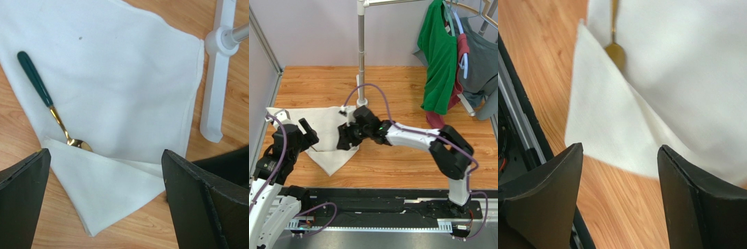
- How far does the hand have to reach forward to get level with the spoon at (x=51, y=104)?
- Around 143 millimeters forward.
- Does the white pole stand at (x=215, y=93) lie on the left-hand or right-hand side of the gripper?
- I'm going with right.
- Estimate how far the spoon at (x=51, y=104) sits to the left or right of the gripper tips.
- Around 78 millimeters left.
